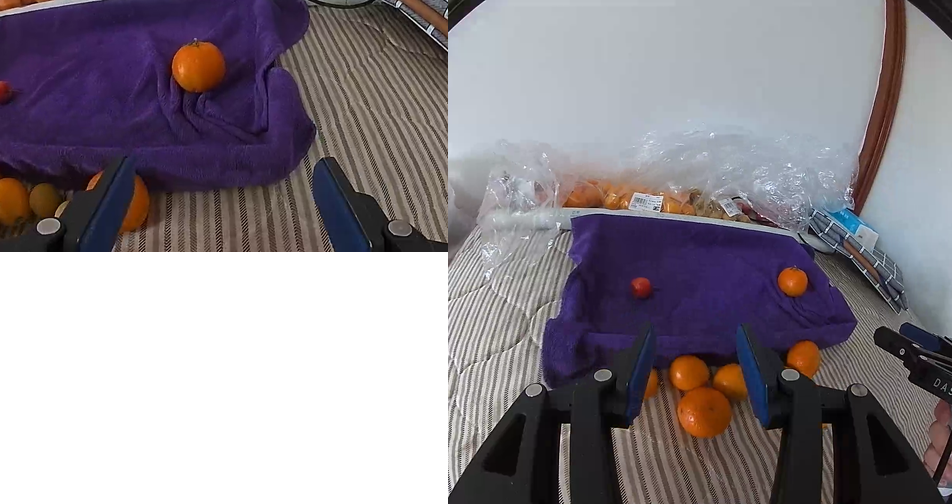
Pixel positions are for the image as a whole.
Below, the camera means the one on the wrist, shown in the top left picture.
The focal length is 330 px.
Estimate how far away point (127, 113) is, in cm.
25.8
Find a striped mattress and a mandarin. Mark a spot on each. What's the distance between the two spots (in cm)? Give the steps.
Striped mattress: at (404, 141), depth ~ 22.0 cm
Mandarin: at (198, 66), depth ~ 25.2 cm
Offset across the image ~ 16.7 cm
Depth offset = 25.2 - 22.0 = 3.2 cm
Distance = sqrt(offset across the image**2 + depth offset**2) = sqrt(16.7**2 + 3.2**2) = 17.0 cm
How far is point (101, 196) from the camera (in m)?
0.09
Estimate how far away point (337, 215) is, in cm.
8.9
